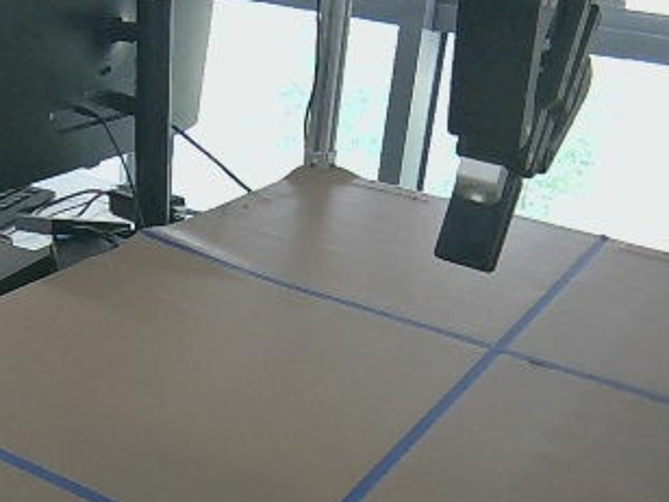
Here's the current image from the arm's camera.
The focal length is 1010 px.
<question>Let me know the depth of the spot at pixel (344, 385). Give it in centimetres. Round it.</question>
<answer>Roughly 81 centimetres from the viewpoint.</answer>
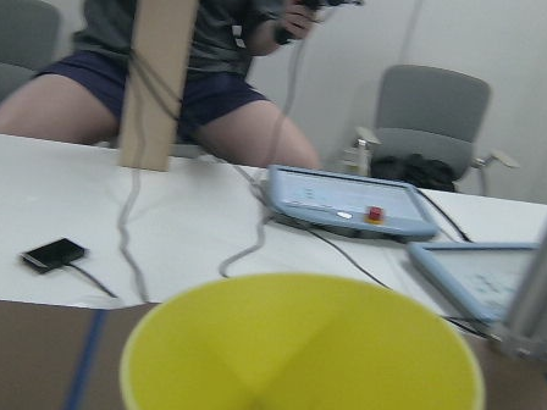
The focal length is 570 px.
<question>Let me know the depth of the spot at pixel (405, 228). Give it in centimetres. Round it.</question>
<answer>Roughly 90 centimetres from the viewpoint.</answer>
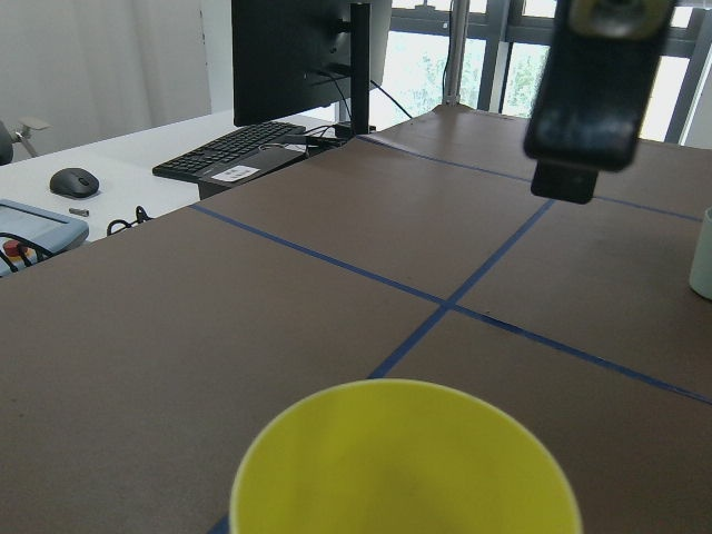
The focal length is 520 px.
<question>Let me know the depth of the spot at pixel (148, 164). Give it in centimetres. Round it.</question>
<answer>Roughly 114 centimetres from the viewpoint.</answer>
